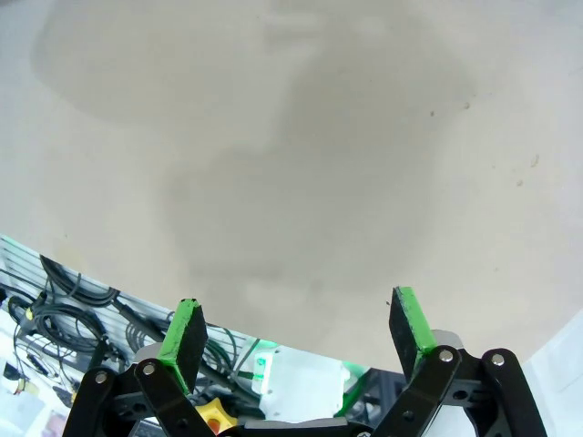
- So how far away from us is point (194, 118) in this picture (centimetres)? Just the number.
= 21.7
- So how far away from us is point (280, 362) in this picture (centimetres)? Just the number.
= 53.6
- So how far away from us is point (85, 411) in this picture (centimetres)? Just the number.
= 7.0
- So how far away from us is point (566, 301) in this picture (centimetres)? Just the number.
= 28.4
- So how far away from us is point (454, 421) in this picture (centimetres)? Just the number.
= 137.4
